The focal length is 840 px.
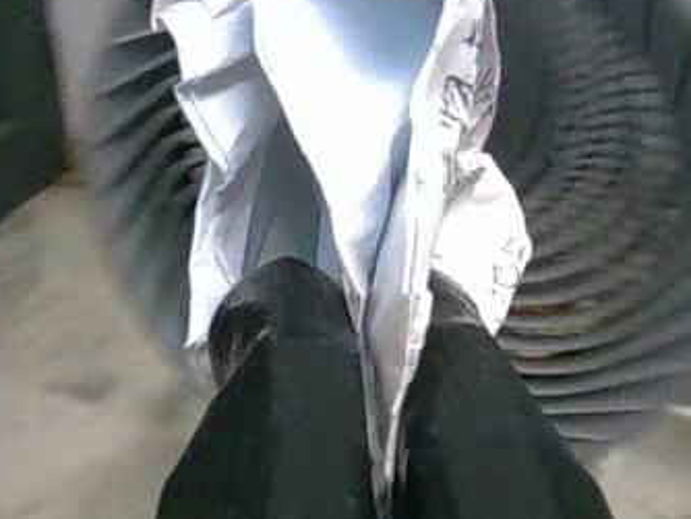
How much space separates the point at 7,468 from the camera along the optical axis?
958mm

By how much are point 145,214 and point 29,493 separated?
0.714 m

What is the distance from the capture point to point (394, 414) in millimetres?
68

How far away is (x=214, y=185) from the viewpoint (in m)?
0.113

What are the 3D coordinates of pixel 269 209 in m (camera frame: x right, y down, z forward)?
(-0.010, -0.006, 0.107)

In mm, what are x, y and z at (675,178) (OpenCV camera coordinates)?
(105, -26, 280)

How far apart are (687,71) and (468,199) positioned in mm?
183

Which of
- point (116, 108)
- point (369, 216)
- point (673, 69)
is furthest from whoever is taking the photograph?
point (116, 108)

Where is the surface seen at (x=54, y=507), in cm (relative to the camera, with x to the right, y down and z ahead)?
(-32.6, 27.9, 92.2)

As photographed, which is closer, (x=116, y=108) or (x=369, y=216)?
(x=369, y=216)

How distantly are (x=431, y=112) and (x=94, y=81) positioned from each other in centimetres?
25.9

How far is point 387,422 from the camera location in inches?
2.68

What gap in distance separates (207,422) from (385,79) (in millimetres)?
39

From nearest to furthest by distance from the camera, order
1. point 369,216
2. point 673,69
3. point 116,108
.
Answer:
1. point 369,216
2. point 673,69
3. point 116,108

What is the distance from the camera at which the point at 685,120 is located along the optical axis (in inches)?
10.63

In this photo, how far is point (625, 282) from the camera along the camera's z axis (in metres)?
0.299

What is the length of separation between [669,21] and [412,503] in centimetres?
23.5

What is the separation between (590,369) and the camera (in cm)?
31.0

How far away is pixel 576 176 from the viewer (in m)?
0.297

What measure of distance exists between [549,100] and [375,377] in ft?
0.767

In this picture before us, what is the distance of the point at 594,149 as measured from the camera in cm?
29.0

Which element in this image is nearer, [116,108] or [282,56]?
[282,56]
